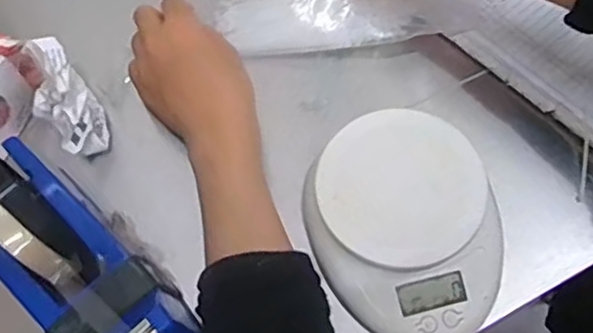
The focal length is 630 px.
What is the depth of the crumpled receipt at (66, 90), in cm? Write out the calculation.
Edges: (26, 41), (101, 153)
True size ≈ 9.0 cm
Size in pixels = sqrt((101 - 26)^2 + (153 - 41)^2) = 135 px
Depth = focal length * true size / size in pixels = 630 * 9.0 / 135 = 42.0 cm
